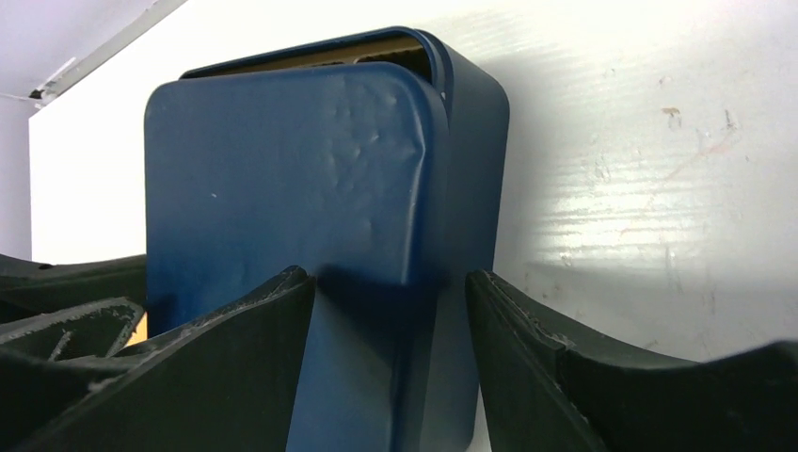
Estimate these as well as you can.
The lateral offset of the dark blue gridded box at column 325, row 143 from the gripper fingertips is 2 centimetres left.
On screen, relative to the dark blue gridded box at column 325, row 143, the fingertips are lower.
